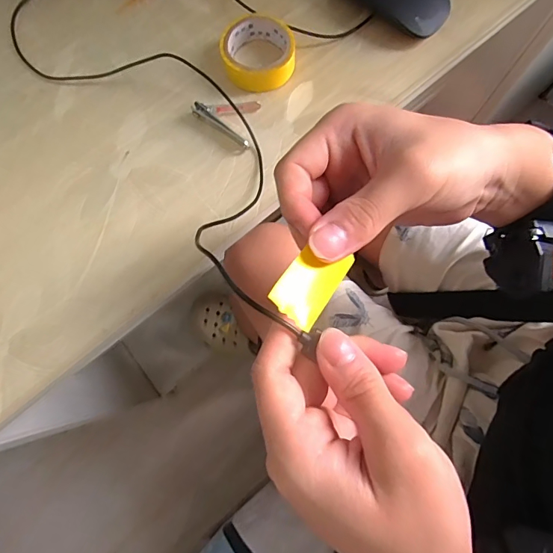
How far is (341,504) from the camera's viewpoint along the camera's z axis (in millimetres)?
168

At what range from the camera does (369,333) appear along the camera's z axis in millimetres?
430

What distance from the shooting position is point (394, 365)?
21.0 cm

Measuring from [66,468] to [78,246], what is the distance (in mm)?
817

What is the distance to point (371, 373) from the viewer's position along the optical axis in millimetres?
190

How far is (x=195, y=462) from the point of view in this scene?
3.570ft

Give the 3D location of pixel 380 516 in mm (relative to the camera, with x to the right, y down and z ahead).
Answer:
(39, 90, 164)

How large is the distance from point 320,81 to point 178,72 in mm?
122

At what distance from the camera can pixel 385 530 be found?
164 mm

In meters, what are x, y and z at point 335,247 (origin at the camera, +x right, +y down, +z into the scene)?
(0.026, -0.013, 0.181)

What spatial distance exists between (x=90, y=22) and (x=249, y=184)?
0.216 meters

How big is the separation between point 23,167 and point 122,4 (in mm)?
175

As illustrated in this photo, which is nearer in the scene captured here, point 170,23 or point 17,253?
point 17,253

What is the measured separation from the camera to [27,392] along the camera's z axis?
30.7 cm

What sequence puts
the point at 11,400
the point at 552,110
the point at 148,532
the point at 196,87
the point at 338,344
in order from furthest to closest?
1. the point at 552,110
2. the point at 148,532
3. the point at 196,87
4. the point at 11,400
5. the point at 338,344

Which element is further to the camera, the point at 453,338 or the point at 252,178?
the point at 453,338

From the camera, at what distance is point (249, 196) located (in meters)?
0.329

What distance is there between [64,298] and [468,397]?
35.9 cm

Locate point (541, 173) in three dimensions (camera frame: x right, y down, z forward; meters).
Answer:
(0.146, -0.057, 0.225)

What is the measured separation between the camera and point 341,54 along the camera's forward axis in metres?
0.352

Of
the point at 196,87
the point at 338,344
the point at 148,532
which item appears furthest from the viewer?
the point at 148,532

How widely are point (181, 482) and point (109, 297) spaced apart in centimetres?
89.2

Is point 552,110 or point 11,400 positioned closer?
point 11,400
